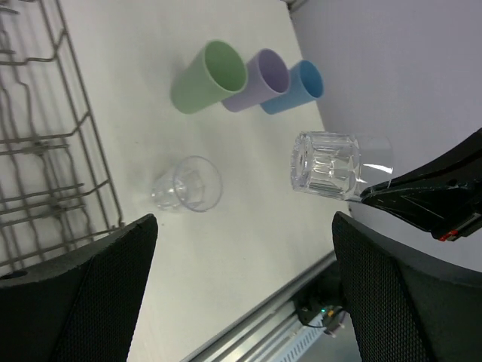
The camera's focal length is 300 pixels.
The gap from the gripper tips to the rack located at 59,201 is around 0.333m.
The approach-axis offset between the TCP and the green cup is 0.306m.
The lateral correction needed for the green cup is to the left.
